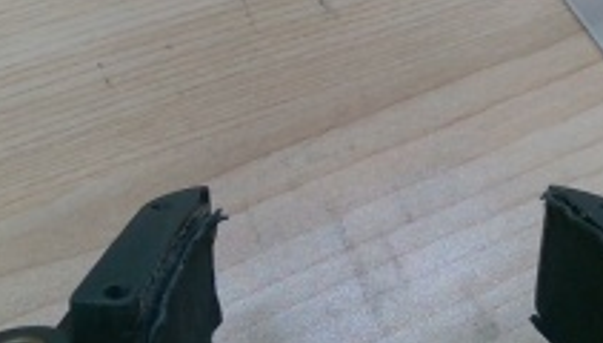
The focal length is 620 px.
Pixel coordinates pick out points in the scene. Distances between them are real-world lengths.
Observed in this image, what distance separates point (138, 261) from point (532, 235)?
3.94 inches

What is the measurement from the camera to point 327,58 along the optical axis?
0.554ft

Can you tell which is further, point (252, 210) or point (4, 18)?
point (4, 18)

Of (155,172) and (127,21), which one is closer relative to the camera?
(155,172)

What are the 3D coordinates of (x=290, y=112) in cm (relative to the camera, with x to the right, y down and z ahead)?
(-0.3, -1.5, 16.2)

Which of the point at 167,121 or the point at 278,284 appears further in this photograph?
the point at 167,121

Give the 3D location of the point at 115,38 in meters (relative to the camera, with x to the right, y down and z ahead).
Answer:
(-0.051, -0.037, 0.175)

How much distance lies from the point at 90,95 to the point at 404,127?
0.273 feet

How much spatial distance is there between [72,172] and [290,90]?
0.059 meters

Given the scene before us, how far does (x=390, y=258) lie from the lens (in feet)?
0.469

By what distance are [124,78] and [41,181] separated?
1.37 inches

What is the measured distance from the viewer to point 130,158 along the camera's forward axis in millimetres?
158

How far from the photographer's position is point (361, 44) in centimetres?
17.0

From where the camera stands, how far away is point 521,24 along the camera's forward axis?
171 millimetres

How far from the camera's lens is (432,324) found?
0.445ft

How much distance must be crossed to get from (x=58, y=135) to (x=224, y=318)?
66mm

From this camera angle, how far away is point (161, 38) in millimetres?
174

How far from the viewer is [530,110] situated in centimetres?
15.9

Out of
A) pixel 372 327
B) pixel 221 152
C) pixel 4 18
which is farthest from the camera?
pixel 4 18

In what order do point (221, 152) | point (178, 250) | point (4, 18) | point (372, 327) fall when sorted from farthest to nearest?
point (4, 18)
point (221, 152)
point (372, 327)
point (178, 250)

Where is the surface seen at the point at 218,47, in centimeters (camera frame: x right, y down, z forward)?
(-2.3, -3.4, 17.2)

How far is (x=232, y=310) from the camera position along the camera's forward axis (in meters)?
0.139

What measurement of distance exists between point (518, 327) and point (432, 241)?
2.7 centimetres
